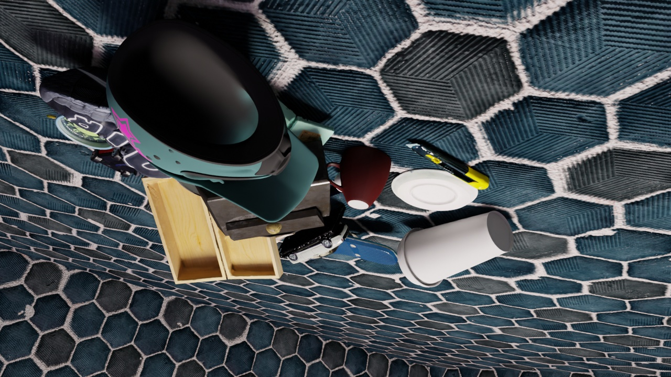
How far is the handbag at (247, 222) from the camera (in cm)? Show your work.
Opposite edges: (184, 186), (320, 140)
Physical size across the view ~ 23.5 cm
Apparent size = sqrt((320 - 184)**2 + (186 - 140)**2) = 144 px
Focal length ~ 480 px
Depth = focal length * physical size / apparent size = 480 * 23.5 / 144 = 78.3 cm
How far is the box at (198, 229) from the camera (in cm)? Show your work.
Opposite edges: (143, 178), (281, 275)
Physical size across the view ~ 34.9 cm
Apparent size = sqrt((281 - 143)**2 + (275 - 178)**2) = 169 px
Depth = focal length * physical size / apparent size = 480 * 34.9 / 169 = 99.1 cm
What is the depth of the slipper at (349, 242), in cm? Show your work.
Opposite edges: (288, 255), (397, 257)
Physical size across the view ~ 25.8 cm
Apparent size = sqrt((397 - 288)**2 + (257 - 255)**2) = 109 px
Depth = focal length * physical size / apparent size = 480 * 25.8 / 109 = 113.6 cm
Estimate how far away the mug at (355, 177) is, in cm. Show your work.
Opposite edges: (359, 145), (359, 209)
Physical size across the view ~ 10.9 cm
Apparent size = 209 - 145 = 64 px
Depth = focal length * physical size / apparent size = 480 * 10.9 / 64 = 81.8 cm
